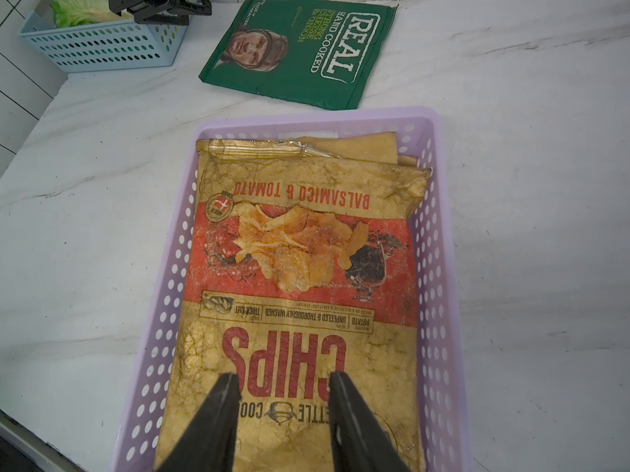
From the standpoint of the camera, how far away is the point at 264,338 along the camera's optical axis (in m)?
0.23

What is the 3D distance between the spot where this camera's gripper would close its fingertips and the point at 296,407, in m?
0.16

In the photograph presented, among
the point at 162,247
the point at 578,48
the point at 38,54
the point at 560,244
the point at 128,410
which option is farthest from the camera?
the point at 38,54

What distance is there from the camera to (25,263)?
1.152 ft

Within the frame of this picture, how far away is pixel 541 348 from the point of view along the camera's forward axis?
0.890ft

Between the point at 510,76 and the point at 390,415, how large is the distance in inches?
16.26

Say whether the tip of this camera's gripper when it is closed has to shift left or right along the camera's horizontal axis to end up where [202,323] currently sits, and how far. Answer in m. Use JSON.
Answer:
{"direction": "left", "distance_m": 0.090}

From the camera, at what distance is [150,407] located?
223mm

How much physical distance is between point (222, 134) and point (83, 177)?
0.29 m

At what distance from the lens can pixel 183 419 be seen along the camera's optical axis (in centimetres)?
21.1

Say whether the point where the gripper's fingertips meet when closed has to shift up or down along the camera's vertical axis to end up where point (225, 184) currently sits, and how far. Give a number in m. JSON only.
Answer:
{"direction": "up", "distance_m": 0.099}

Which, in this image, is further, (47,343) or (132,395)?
(47,343)

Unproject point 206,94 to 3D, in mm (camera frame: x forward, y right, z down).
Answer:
(429, -186, -223)

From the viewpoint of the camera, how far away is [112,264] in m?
0.34

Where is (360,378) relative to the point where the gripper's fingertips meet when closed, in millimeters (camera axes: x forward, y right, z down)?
(143, 48, 66)

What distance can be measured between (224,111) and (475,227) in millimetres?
380

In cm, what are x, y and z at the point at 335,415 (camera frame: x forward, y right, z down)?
(9.1, 0.6, 5.7)

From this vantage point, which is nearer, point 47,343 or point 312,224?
point 312,224

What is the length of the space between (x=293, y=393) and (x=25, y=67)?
731 mm

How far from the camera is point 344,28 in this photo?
43.9cm

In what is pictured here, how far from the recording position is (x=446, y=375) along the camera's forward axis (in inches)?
8.18

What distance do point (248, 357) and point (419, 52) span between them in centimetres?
44.9

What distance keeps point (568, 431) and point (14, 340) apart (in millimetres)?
621

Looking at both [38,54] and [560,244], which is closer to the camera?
[560,244]

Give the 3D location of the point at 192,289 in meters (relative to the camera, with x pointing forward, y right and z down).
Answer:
(0.233, -0.115, 0.046)

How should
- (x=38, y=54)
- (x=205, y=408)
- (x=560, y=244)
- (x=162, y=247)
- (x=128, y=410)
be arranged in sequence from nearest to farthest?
1. (x=205, y=408)
2. (x=128, y=410)
3. (x=560, y=244)
4. (x=162, y=247)
5. (x=38, y=54)

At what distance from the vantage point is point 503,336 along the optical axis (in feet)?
0.91
